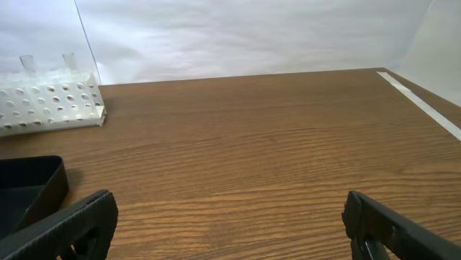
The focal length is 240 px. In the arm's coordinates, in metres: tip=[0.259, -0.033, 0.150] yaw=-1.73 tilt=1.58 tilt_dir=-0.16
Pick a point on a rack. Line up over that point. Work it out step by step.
Rack: at (50, 105)
Going straight down, the gripper lands: below the picture
Error right in the picture ≈ -0.322 m
Error up in the picture ≈ 0.265 m
Picture right, in the arm's axes = (cos(yaw), sin(yaw)) = (cos(-1.73), sin(-1.73)) = (-0.159, -0.987)
Picture up, in the arm's axes = (-sin(yaw), cos(yaw)) = (0.987, -0.159)
Move = error right · picture right + error up · picture up = -0.322 · (-0.159, -0.987) + 0.265 · (0.987, -0.159) = (0.313, 0.276) m
Target = tip + move = (0.259, -0.033) + (0.313, 0.276) = (0.572, 0.243) m
Length of the move = √(0.313² + 0.276²) = 0.417 m
Lined up before moving (within 0.02 m)? 0.417 ≥ 0.02, so no
